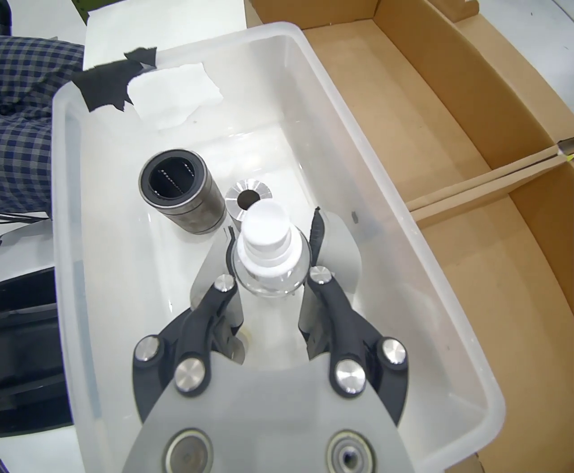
**Question:** What's the distance to the white label at 174,95 from the camera position? (in m) Roughly is fine. Answer in JSON.
**Answer:** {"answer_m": 0.18}

**Question:** From this vantage point, how far off is the bin at 359,148? (in m) Roughly is fine. Answer in JSON.
**Answer:** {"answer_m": 0.13}

**Question:** Out of the surface at 473,432 and the surface at 268,308, which one is the farther away? Answer in JSON.
**Answer:** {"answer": "surface at 268,308"}

**Question:** How big is the depth gap between the silver collar at 247,197 and the surface at 69,379? (in m) Roughly is fine. Answer in JSON.
**Answer:** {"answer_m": 0.07}

**Question:** 0.07 metres: is the surface at 314,105 farther than that from the camera? Answer in JSON.
**Answer:** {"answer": true}

**Question:** Find the distance between the surface at 454,201 and the camera. (in m) Roughly is fine. Answer in JSON.
**Answer:** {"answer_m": 0.15}

